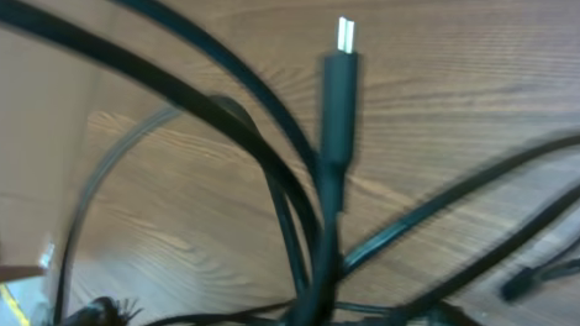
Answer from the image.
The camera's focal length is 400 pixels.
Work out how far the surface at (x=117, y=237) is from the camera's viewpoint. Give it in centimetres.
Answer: 72.7 cm from the camera.
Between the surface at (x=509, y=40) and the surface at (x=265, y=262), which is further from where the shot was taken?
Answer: The surface at (x=265, y=262) lies farther out.
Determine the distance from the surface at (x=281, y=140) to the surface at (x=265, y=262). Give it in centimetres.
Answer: The distance is about 16.0 cm.
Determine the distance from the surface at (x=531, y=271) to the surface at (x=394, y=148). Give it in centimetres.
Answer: Looks like 17.0 cm.
